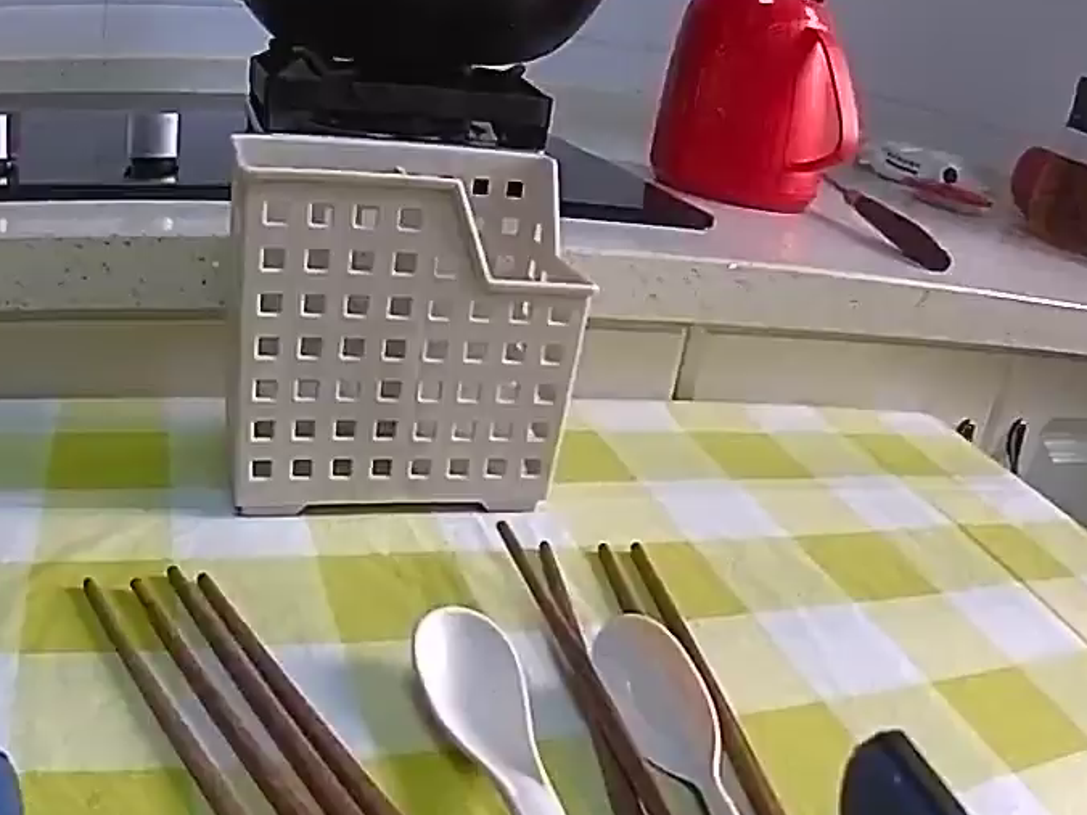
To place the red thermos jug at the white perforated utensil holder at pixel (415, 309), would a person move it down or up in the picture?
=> down
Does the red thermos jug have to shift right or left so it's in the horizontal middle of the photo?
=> left
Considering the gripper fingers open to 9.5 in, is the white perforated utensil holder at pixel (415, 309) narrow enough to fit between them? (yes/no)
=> yes
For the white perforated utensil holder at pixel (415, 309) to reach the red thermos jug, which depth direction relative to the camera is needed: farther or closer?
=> farther
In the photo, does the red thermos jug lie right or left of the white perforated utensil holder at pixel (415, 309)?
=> right
